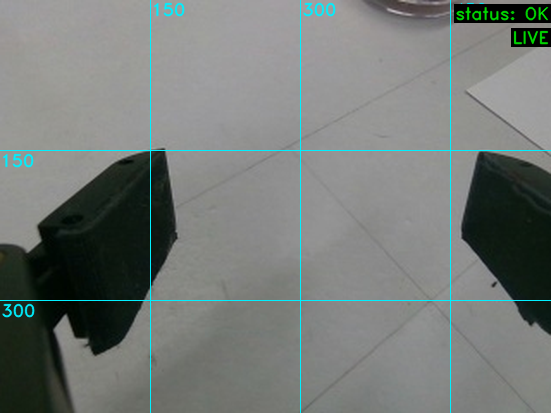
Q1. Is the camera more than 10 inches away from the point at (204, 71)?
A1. No

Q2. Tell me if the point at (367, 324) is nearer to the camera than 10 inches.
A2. Yes

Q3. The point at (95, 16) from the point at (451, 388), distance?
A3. 10.5 inches

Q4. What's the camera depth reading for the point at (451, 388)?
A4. 4.8 inches

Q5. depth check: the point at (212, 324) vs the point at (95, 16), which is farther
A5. The point at (95, 16)

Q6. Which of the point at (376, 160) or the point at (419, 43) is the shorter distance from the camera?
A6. The point at (376, 160)

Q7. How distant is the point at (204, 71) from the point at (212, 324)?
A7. 5.4 inches

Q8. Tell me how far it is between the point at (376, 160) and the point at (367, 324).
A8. 3.0 inches

